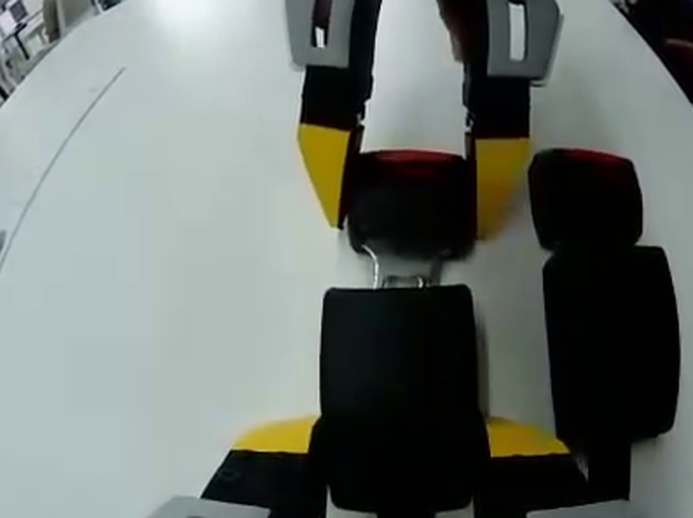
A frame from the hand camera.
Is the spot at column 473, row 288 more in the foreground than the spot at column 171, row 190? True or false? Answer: true
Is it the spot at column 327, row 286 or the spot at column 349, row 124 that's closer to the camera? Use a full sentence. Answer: The spot at column 327, row 286 and the spot at column 349, row 124 differ in depth, and the closer of them is the spot at column 349, row 124.
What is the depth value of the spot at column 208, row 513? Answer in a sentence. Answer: The distance from the camera to the spot at column 208, row 513 comes out to 58mm.
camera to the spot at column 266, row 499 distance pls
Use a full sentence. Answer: The spot at column 266, row 499 has a depth from the camera of 67mm.
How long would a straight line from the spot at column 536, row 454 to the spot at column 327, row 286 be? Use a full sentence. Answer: Measured point to point, the spot at column 536, row 454 and the spot at column 327, row 286 are 109mm apart.
